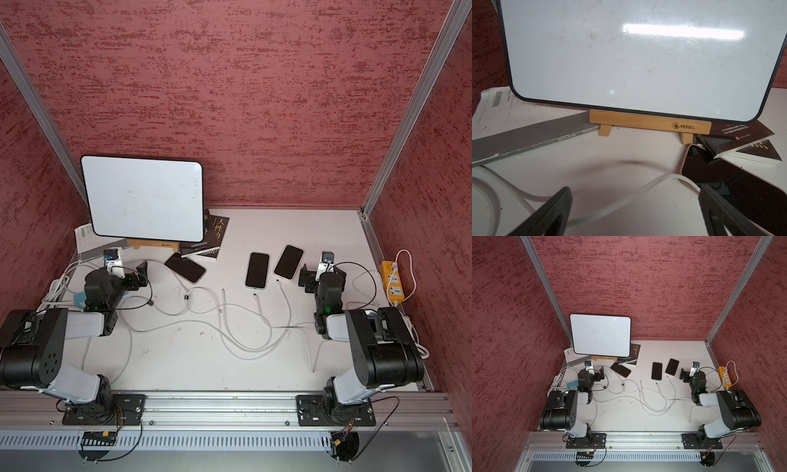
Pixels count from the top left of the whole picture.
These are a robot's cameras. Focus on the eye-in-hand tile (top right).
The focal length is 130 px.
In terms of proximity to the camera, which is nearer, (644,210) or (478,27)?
(644,210)

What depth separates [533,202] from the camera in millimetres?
172

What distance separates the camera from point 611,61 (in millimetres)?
203

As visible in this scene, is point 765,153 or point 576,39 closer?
point 576,39

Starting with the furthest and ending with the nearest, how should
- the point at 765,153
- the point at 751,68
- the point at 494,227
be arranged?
the point at 765,153 > the point at 751,68 > the point at 494,227

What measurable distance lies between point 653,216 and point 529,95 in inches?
9.94

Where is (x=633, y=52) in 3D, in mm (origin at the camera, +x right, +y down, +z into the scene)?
(6, -91, 198)

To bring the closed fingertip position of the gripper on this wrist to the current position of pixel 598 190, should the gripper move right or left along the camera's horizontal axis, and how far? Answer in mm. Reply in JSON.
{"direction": "left", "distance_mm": 46}

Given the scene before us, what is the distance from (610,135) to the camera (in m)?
0.249

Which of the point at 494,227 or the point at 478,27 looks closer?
the point at 494,227

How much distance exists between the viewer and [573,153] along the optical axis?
22.1cm

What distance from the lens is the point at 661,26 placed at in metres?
0.186

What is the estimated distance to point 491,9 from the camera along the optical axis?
303 millimetres

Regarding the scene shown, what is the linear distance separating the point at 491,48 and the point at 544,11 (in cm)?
22.2

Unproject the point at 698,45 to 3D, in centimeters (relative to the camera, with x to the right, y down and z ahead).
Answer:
(10.2, -10.0, 19.0)

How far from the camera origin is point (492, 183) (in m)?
0.184

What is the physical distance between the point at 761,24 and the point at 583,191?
13.05 inches

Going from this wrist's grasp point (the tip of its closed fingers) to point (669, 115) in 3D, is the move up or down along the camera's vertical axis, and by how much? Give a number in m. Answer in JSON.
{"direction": "up", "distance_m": 0.054}

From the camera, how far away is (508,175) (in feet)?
0.634

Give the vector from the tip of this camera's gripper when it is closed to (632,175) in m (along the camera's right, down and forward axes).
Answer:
(0.001, 0.031, 0.105)

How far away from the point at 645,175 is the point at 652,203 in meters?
0.037

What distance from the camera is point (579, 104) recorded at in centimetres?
22.5

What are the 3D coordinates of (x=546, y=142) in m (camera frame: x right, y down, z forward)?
(-0.135, 0.038, 0.224)

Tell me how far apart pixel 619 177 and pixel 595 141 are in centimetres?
7.5

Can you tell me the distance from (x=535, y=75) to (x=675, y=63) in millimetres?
219

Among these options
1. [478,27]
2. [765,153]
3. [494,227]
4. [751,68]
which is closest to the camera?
[494,227]

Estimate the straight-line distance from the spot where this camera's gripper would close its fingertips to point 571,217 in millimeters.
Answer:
117
